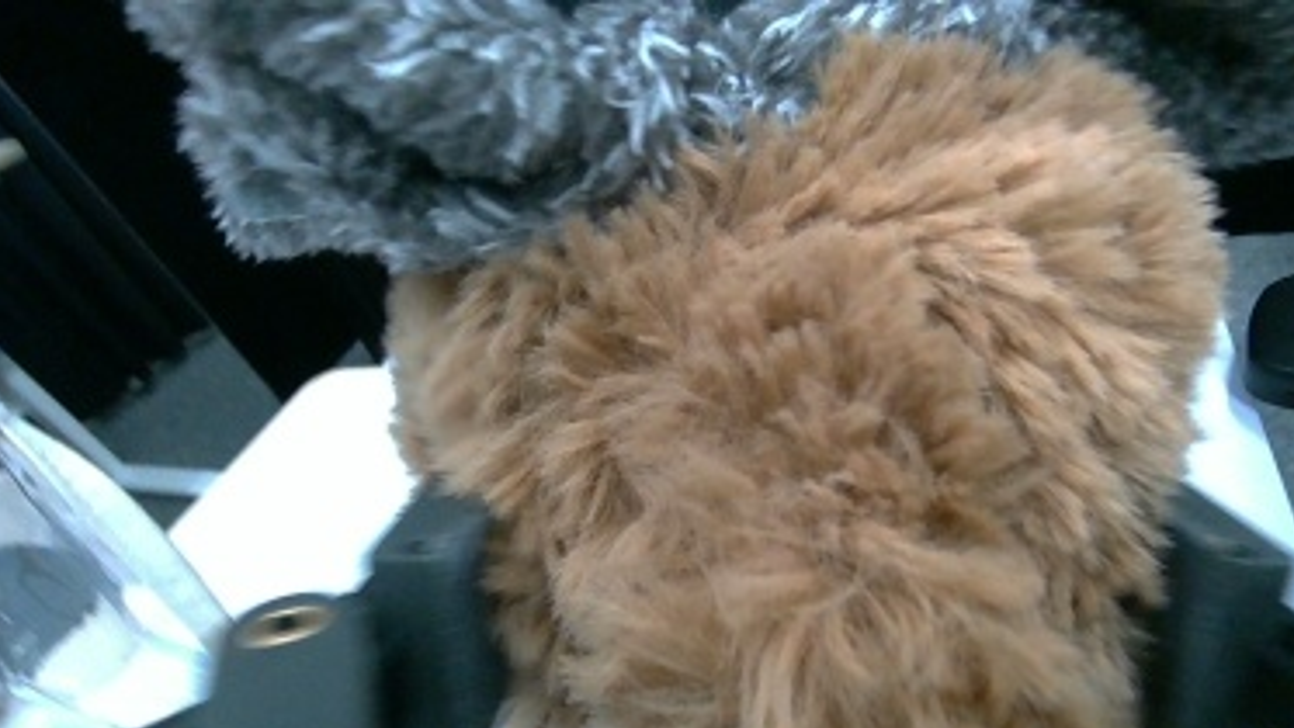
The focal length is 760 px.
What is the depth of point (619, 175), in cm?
8.5
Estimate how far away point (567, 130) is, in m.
0.08
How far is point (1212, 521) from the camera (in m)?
0.08
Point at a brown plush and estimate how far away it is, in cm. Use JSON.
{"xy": [799, 403], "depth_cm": 7.6}
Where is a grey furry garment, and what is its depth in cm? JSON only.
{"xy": [407, 130], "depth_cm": 7.9}
